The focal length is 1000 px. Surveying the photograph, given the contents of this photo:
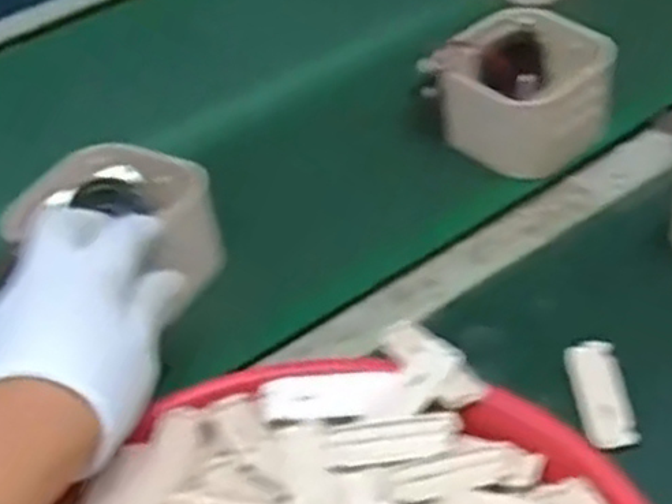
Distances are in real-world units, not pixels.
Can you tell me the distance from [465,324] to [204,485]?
0.519 feet

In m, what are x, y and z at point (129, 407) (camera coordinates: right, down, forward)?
(-0.087, 0.066, 0.431)

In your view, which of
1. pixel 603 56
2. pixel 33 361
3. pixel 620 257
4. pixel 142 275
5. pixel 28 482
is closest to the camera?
pixel 28 482

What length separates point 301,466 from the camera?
0.43 m

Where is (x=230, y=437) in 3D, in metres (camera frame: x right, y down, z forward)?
(-0.046, 0.082, 0.448)

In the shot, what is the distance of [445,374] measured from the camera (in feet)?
1.48

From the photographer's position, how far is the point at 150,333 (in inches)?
18.00

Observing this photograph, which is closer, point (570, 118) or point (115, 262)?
point (115, 262)

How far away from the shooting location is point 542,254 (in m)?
0.55

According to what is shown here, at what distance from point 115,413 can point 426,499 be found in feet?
0.44

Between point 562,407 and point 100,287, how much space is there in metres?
0.22

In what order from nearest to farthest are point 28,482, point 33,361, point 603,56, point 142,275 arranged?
1. point 28,482
2. point 33,361
3. point 142,275
4. point 603,56

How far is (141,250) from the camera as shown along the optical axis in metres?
0.48

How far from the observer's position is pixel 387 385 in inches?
17.88

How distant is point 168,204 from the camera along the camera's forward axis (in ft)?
1.79

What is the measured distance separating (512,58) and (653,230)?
0.490ft

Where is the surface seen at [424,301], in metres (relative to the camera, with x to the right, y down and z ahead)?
(0.047, 0.026, 0.534)

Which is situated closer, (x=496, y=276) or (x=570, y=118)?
(x=496, y=276)

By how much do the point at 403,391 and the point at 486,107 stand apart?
223 mm

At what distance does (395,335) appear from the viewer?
47.4cm

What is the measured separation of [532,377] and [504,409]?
0.05m

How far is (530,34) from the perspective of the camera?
61.9 cm

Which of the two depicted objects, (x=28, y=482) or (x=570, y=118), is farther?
(x=570, y=118)
